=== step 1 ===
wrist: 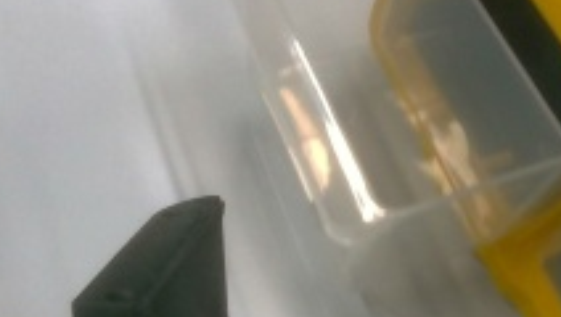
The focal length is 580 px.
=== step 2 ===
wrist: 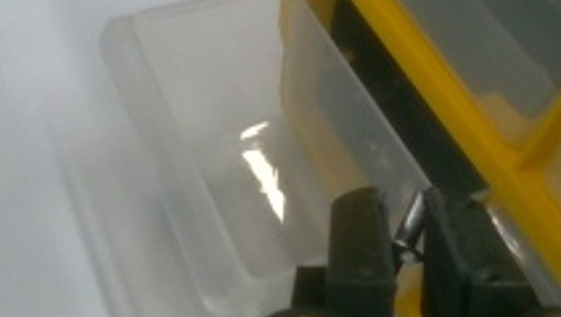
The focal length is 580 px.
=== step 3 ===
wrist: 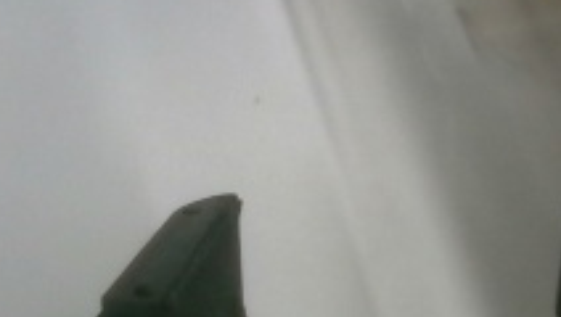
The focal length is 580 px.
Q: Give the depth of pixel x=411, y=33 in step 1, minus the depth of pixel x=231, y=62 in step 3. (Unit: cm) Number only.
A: 4.7
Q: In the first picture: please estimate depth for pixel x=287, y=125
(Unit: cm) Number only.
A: 17.2
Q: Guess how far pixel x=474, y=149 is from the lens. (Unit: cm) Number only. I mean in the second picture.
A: 17.9
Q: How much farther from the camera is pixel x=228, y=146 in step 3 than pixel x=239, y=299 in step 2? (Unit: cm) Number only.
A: 2.7
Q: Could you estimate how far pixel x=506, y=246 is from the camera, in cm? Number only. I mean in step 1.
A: 22.8
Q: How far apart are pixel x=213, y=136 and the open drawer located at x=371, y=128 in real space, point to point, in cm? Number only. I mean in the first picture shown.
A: 7.6
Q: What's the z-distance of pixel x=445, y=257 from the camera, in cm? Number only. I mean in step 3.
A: 17.3
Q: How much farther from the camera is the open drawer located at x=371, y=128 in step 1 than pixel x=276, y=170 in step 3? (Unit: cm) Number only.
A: 9.5
